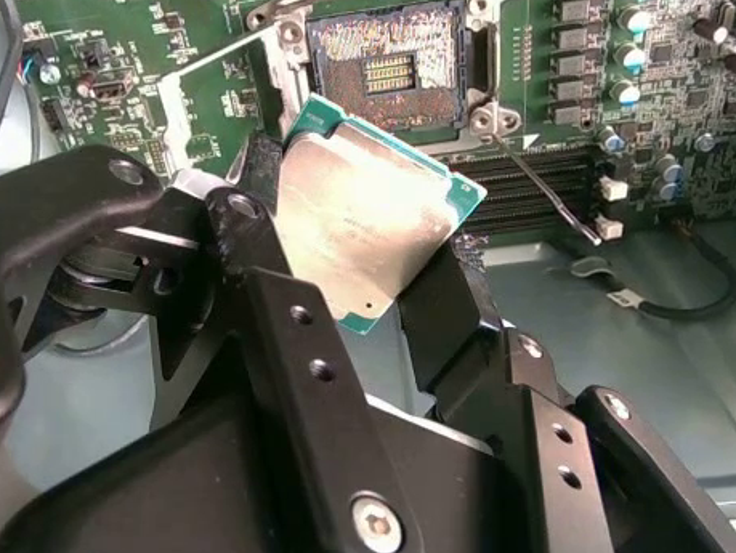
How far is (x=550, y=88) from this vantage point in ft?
0.84

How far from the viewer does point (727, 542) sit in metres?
0.10

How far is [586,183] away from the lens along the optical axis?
285mm

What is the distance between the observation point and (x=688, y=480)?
0.10m

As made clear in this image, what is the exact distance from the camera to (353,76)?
0.810ft

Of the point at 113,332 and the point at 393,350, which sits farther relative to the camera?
the point at 113,332

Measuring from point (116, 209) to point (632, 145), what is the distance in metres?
0.24

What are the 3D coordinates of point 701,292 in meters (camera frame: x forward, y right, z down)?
(0.269, 0.134, 0.006)

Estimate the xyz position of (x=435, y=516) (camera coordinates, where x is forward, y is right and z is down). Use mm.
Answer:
(77, 8, 29)

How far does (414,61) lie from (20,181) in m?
0.19

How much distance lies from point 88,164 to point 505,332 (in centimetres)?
8.2

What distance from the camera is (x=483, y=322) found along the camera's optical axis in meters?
0.13

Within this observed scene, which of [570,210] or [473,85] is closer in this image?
[473,85]

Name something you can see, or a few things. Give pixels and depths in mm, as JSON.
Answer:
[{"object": "silver-grey square cpu chip", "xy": [377, 213], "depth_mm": 145}]

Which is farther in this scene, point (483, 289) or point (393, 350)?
point (393, 350)

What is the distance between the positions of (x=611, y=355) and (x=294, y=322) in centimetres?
19.8

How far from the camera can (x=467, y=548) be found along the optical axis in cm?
7.6

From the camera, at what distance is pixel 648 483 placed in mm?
103
